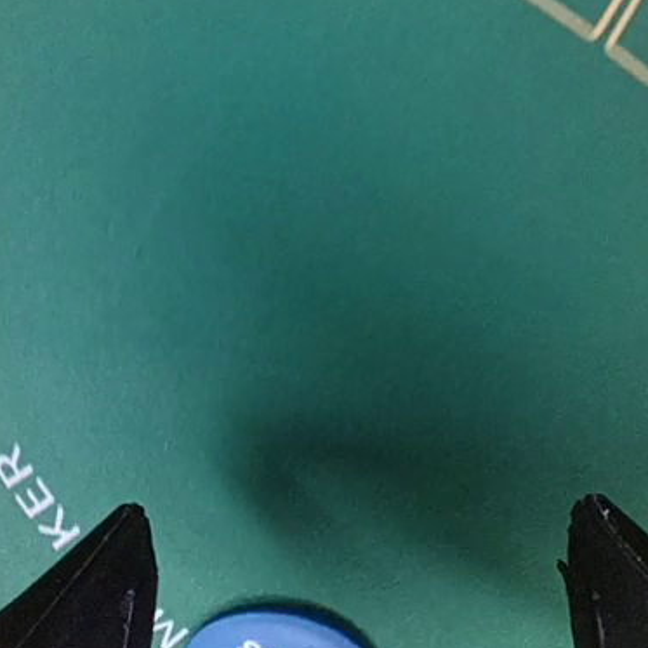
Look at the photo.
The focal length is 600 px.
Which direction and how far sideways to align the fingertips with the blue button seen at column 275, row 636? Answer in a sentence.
The lateral offset of the blue button seen at column 275, row 636 from the gripper fingertips is 0.8 in to the left.
